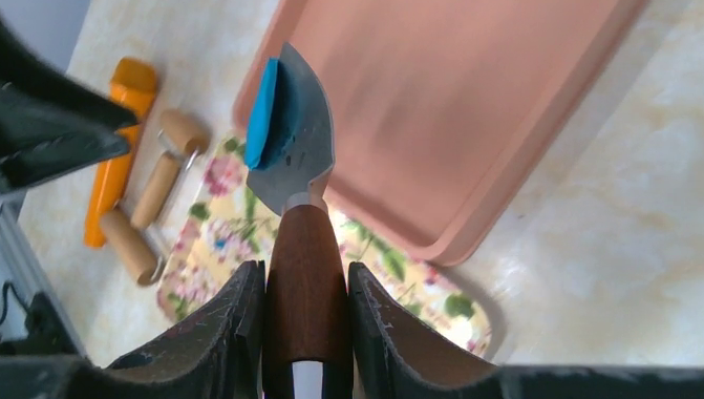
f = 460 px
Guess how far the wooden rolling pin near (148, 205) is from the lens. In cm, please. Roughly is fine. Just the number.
48
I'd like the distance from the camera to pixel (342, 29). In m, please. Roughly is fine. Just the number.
0.36
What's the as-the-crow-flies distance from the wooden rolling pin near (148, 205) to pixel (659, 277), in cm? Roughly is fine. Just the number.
45
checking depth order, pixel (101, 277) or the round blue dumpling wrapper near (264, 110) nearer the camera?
round blue dumpling wrapper near (264, 110)
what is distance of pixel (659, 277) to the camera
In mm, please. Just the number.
256
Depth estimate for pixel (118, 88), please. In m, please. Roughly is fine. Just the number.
0.47
